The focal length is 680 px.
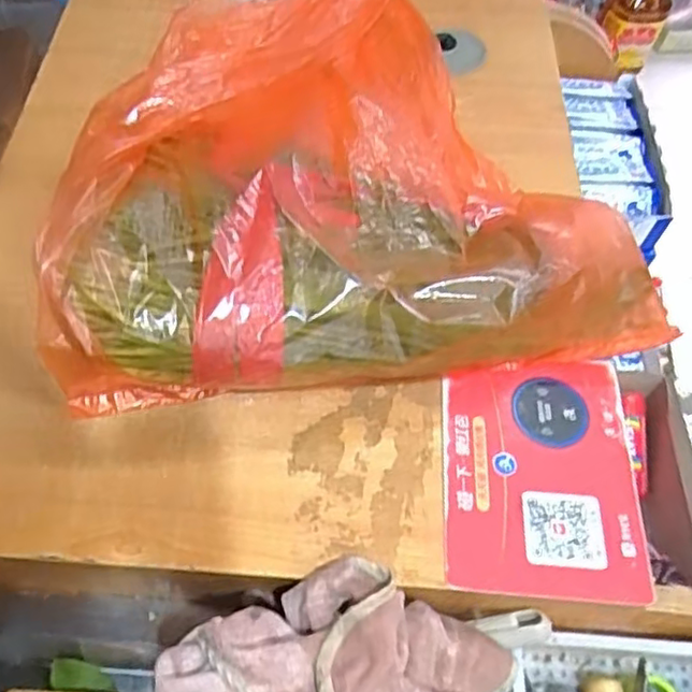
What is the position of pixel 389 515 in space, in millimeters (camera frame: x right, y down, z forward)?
(26, 103, 420)

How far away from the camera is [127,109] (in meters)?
0.443

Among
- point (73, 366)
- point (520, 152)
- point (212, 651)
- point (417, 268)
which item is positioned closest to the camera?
point (212, 651)

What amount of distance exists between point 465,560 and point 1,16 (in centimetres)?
190.4

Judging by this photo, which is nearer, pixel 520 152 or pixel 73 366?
pixel 73 366

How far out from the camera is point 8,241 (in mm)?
535

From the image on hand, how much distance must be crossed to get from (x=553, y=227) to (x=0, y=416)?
1.253 ft

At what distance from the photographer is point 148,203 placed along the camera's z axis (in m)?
0.414

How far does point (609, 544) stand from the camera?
0.417 m

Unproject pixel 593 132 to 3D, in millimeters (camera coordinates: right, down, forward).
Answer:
(261, -225, 728)

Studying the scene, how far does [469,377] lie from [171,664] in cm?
25.2

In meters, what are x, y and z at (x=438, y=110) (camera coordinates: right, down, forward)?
(0.076, -0.195, 0.563)

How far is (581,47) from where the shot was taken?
2.453ft

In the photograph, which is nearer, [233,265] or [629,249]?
[233,265]

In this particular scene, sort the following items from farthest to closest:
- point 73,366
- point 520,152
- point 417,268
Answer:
point 520,152
point 417,268
point 73,366

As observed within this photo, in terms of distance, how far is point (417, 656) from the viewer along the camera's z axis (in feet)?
1.265

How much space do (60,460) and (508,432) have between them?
0.943 feet

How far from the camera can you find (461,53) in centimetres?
66.0

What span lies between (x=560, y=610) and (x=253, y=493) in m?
0.216

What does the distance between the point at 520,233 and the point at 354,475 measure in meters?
0.190

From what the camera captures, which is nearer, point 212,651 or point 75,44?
point 212,651

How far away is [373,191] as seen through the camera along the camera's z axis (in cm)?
46.9

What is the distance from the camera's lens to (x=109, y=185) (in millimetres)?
409
